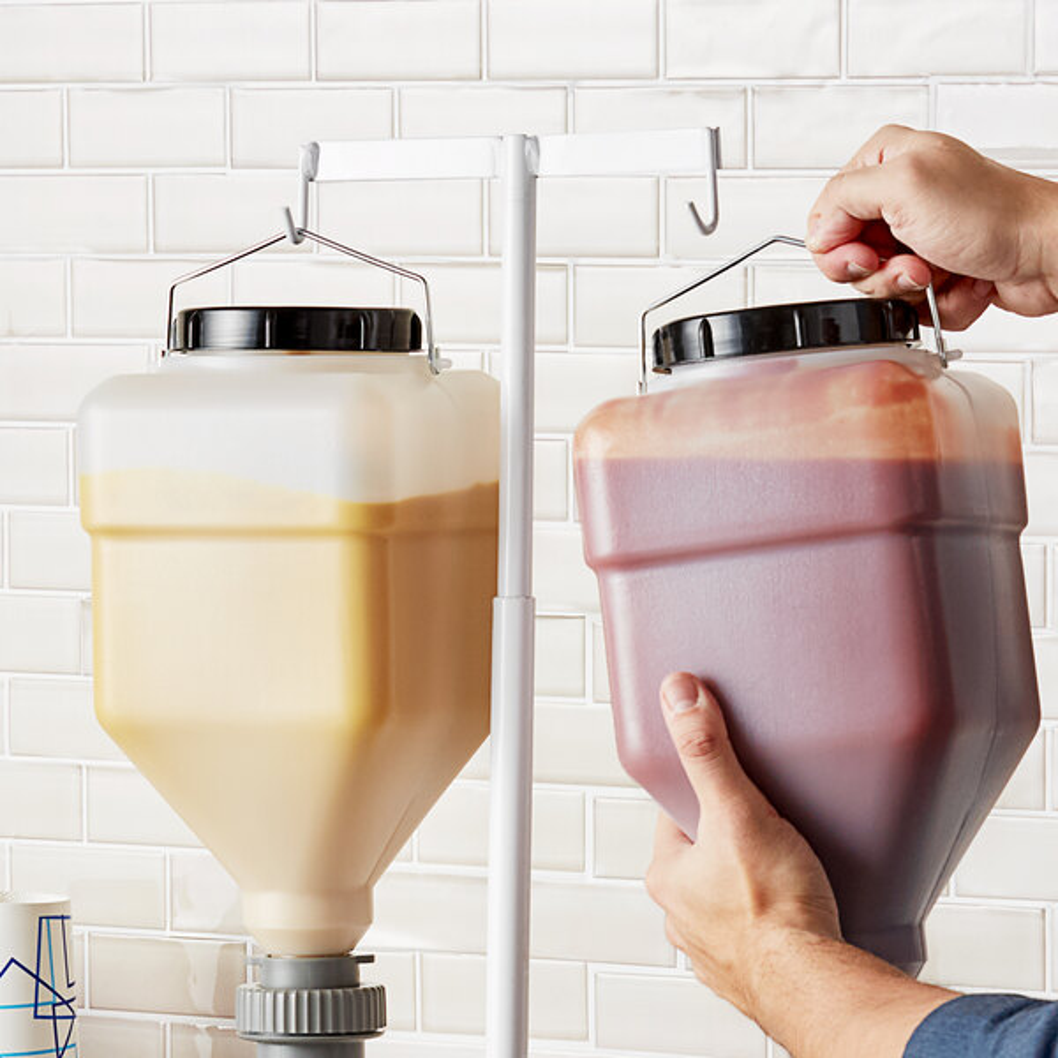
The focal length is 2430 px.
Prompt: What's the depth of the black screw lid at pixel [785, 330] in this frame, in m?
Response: Approximately 0.97 meters

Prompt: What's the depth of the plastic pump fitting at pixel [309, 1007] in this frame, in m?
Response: Approximately 1.04 meters

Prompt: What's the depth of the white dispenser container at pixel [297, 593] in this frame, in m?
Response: Approximately 1.00 meters

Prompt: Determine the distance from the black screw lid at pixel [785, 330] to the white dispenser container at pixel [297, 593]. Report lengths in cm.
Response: Approximately 23 centimeters

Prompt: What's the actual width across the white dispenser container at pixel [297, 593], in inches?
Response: Approximately 7 inches

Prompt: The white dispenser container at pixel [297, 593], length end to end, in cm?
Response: Approximately 27 centimeters

